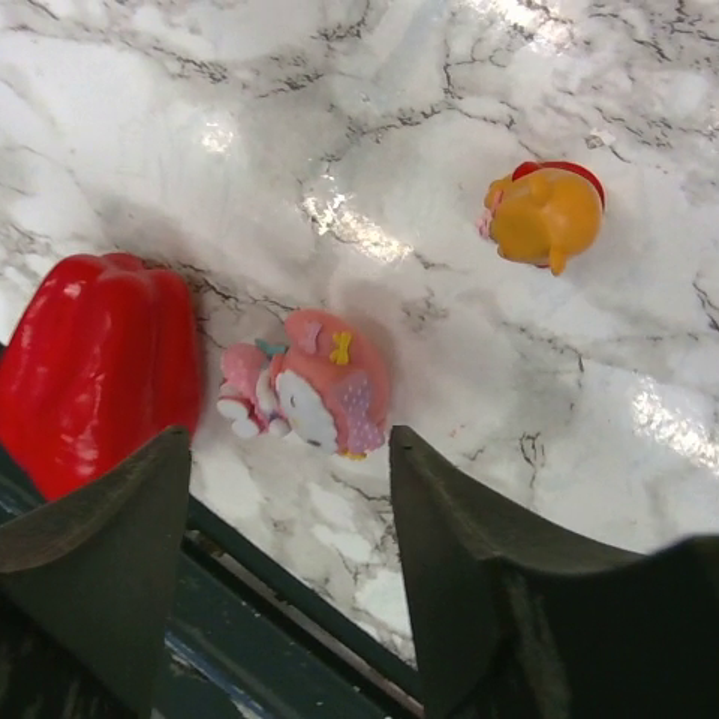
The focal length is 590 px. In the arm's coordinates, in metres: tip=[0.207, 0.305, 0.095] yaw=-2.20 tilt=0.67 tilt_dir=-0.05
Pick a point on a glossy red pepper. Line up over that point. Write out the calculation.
Glossy red pepper: pixel (101, 366)
Going straight down, the gripper lands at: (361, 371)
Offset right in the picture ≈ -0.082 m
Offset up in the picture ≈ 0.002 m
Picture right, in the arm's axes = (cos(yaw), sin(yaw)) = (cos(-2.20), sin(-2.20)) = (-0.589, -0.808)
Picture up, in the arm's axes = (-sin(yaw), cos(yaw)) = (0.808, -0.589)
Move = offset right · picture right + offset up · picture up = -0.082 · (-0.589, -0.808) + 0.002 · (0.808, -0.589) = (0.050, 0.065) m
New position = tip + move = (0.207, 0.305) + (0.050, 0.065) = (0.257, 0.370) m
Length of the move = √(0.050² + 0.065²) = 0.082 m
Already lined up (within 0.02 m)? 0.082 ≥ 0.02, so no
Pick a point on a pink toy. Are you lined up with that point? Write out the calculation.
Pink toy: pixel (319, 388)
Going straight down, the gripper lands at: (361, 371)
Offset right in the picture ≈ -0.010 m
Offset up in the picture ≈ -0.003 m
Picture right, in the arm's axes = (cos(yaw), sin(yaw)) = (cos(-2.20), sin(-2.20)) = (-0.589, -0.808)
Picture up, in the arm's axes = (-sin(yaw), cos(yaw)) = (0.808, -0.589)
Move = offset right · picture right + offset up · picture up = -0.010 · (-0.589, -0.808) + (-0.003) · (0.808, -0.589) = (0.003, 0.010) m
New position = tip + move = (0.207, 0.305) + (0.003, 0.010) = (0.210, 0.315) m
Length of the move = √(0.003² + 0.010²) = 0.010 m
Lined up (within 0.02 m)? 0.010 < 0.02, so yes
